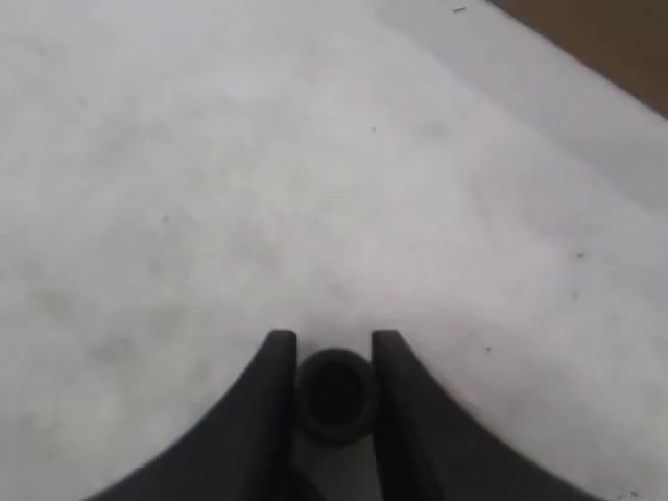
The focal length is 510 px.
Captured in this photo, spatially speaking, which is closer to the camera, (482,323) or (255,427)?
(255,427)

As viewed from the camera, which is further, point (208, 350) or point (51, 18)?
point (51, 18)

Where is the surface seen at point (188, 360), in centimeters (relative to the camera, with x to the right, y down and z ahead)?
(-3.6, 3.3, 12.7)

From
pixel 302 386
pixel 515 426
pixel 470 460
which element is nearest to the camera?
pixel 470 460

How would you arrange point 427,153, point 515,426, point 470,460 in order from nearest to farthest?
point 470,460, point 515,426, point 427,153

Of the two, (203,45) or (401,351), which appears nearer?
(401,351)

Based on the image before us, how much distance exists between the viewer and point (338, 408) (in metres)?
0.106

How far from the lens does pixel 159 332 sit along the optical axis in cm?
12.8

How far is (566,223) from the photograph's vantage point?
0.140 meters

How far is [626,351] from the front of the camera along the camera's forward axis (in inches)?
5.15

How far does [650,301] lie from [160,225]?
5.13 inches

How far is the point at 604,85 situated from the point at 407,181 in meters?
0.068

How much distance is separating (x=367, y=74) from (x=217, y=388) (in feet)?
0.318

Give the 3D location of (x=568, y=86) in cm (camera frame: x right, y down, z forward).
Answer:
(7.0, -4.2, 15.3)

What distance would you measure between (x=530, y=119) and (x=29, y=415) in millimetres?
152

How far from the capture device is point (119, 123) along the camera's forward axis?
0.145 m

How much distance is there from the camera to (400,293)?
0.133 meters

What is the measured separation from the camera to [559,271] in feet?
0.447

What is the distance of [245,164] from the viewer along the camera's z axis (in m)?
0.142

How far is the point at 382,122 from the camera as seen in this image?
0.148m

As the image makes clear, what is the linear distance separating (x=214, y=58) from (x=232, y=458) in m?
0.118

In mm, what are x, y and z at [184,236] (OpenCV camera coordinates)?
(-39, 2, 136)
